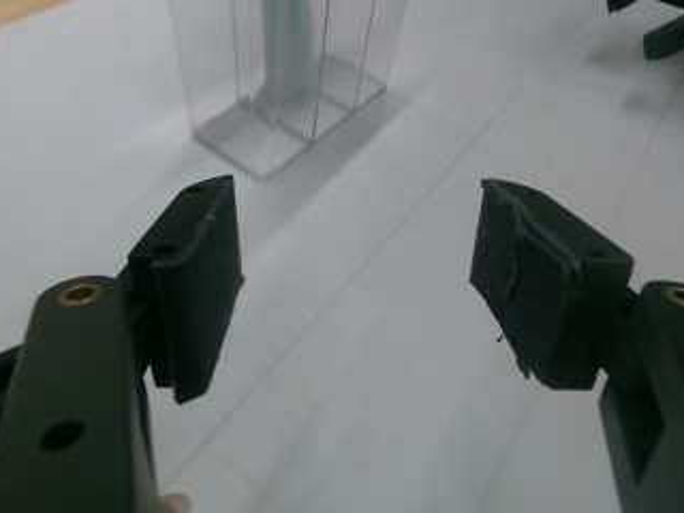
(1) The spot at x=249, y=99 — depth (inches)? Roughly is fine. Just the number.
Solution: 9
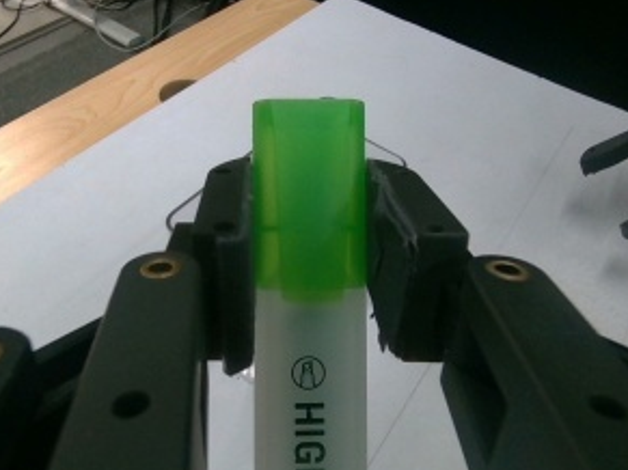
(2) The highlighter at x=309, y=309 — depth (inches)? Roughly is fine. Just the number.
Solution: 3
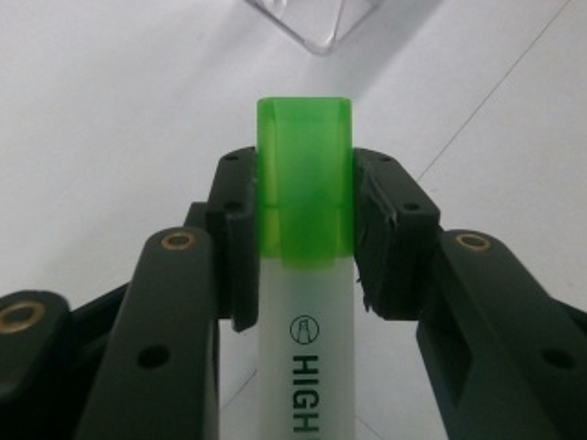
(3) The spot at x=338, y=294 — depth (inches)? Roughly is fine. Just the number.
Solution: 3
